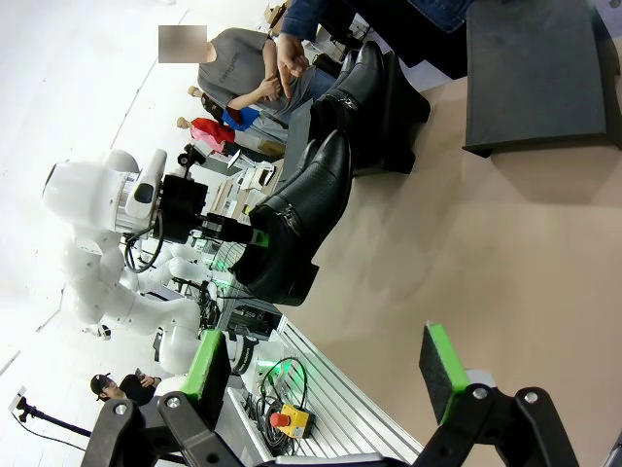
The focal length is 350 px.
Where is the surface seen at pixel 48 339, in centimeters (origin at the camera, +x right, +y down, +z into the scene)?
(-268.0, 100.2, 276.3)

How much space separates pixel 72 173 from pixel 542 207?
0.602 meters

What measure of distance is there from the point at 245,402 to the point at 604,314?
1137 millimetres

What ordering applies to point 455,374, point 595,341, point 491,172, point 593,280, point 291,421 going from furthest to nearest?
point 291,421 > point 491,172 > point 593,280 > point 595,341 > point 455,374

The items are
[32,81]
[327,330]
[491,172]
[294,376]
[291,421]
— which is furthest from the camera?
[32,81]

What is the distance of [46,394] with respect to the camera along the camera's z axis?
7.390 feet

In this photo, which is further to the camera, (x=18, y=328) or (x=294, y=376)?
(x=18, y=328)

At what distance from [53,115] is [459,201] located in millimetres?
3794

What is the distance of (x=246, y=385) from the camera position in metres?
1.078

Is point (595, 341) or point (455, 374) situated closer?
point (455, 374)

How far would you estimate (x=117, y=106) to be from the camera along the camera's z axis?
116.68 inches

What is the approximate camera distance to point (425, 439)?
38.3 cm

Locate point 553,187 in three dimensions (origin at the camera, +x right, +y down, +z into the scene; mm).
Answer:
(290, -64, 350)

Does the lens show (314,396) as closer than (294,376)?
Yes

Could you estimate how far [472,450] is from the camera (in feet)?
1.048

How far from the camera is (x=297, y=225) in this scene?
18.89 inches

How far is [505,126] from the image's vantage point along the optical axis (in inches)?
14.65

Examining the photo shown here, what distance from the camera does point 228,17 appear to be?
3.178 metres

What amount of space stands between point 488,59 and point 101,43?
3.811 metres

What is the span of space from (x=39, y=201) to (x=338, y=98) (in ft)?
11.707

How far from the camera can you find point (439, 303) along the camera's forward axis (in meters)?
0.463

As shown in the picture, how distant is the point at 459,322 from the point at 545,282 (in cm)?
13.0

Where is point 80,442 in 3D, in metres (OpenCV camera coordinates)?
(-1.819, 1.584, 2.002)
